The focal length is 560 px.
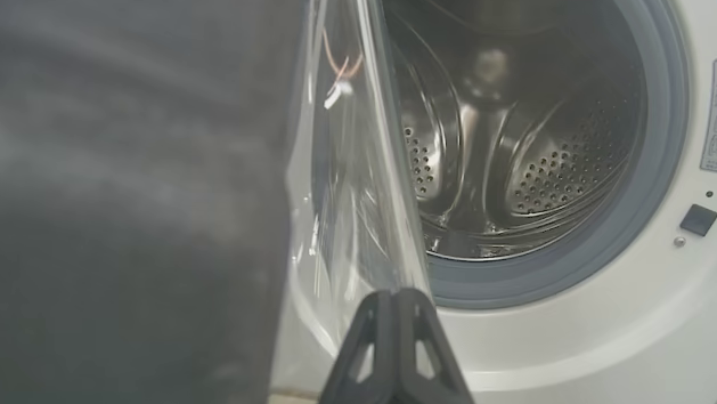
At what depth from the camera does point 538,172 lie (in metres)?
0.723

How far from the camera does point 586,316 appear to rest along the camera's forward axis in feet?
1.518

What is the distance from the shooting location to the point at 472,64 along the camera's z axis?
2.293 ft

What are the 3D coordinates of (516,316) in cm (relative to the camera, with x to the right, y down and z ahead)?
(14.0, 10.1, 48.4)

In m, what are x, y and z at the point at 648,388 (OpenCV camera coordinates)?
(0.246, 0.159, 0.456)

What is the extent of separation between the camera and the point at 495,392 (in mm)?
497

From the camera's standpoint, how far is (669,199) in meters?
0.407

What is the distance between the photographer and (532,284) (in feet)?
1.522

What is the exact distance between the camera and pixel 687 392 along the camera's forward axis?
1.466ft

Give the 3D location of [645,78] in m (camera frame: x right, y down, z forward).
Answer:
(0.201, -0.087, 0.376)

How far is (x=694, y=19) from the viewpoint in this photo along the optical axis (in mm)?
353

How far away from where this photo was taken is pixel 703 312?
1.368 ft
